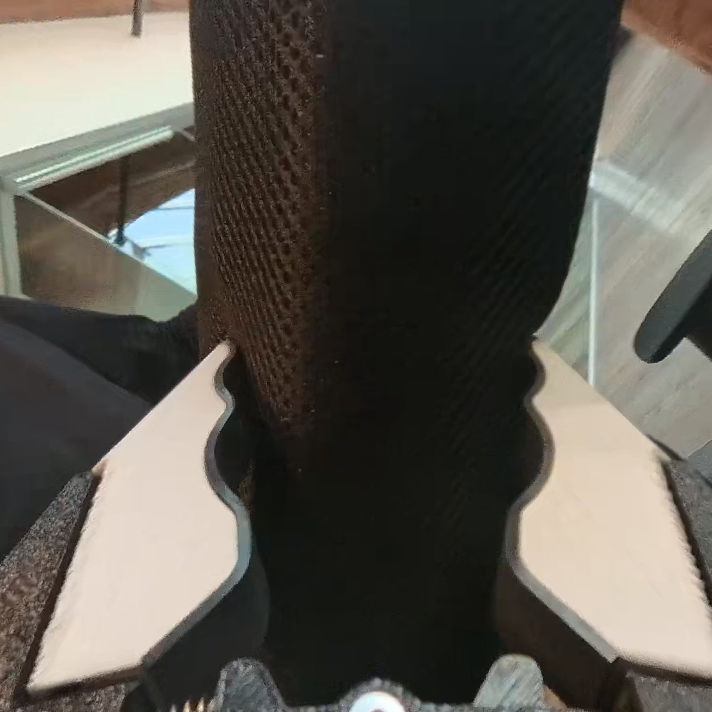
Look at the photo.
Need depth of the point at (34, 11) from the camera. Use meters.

Looks like 2.84 meters.

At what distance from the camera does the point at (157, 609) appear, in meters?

That's 0.07 meters.

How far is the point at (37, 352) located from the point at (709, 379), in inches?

Close to 72 inches.

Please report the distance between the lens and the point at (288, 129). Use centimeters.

The camera is 10 centimeters from the point at (288, 129).

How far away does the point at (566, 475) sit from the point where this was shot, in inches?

3 inches, roughly.

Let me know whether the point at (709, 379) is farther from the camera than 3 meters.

No.

